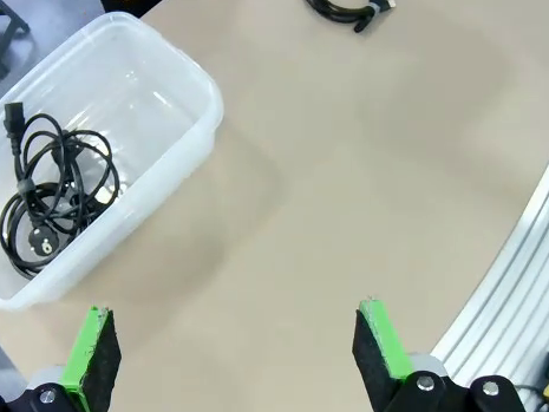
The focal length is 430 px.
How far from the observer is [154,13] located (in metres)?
0.593

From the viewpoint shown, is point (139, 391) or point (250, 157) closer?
point (139, 391)

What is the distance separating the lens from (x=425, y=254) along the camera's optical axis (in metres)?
0.492

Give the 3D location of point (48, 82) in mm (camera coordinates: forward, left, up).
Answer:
(449, 268, 150)

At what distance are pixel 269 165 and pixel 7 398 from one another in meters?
1.405

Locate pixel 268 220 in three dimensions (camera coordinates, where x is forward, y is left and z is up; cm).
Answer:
(50.2, 0.7, -1.7)

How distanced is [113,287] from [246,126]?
25.8 centimetres

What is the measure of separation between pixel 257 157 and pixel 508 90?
0.391 metres

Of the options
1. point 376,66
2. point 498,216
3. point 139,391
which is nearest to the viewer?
point 139,391

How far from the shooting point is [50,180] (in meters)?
0.503

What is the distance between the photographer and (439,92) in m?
0.555

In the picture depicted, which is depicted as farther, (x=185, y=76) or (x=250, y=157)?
(x=250, y=157)

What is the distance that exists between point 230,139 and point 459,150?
0.302 m

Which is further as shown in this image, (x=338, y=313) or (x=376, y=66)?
(x=376, y=66)

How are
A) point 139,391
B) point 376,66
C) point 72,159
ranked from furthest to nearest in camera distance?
point 376,66
point 72,159
point 139,391

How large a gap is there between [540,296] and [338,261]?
1.357 feet

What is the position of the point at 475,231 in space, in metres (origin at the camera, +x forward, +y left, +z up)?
(0.500, -0.254, -0.032)

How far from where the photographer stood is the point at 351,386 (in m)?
0.449

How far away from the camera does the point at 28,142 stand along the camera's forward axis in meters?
0.449

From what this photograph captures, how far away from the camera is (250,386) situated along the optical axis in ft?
1.470

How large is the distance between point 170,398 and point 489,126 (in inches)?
21.25

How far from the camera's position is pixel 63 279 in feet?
1.383

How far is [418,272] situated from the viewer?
19.14 inches
